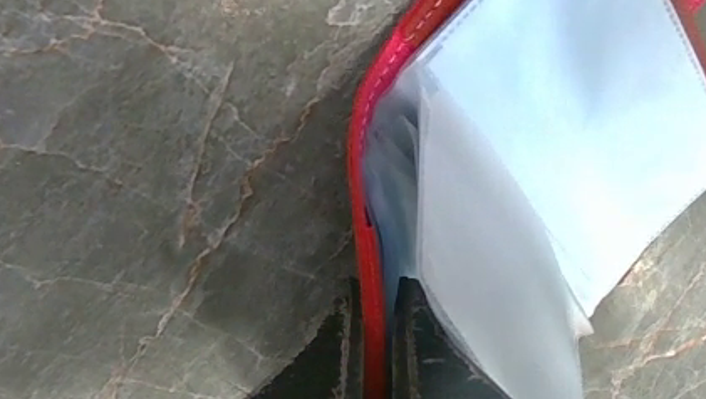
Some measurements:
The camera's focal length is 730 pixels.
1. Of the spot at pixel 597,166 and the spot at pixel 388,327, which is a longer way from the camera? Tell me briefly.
The spot at pixel 597,166.
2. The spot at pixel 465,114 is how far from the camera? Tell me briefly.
15.5 cm from the camera.
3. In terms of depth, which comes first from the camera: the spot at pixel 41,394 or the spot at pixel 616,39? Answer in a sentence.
It looks like the spot at pixel 41,394 is nearer.
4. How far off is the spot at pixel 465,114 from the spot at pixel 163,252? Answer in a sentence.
I'd say 6.8 cm.
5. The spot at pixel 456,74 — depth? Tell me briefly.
Around 15.1 cm.
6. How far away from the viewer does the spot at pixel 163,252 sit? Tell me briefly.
Depth: 13.8 cm.
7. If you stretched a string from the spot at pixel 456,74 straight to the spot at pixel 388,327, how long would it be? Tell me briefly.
Roughly 6.1 cm in a straight line.
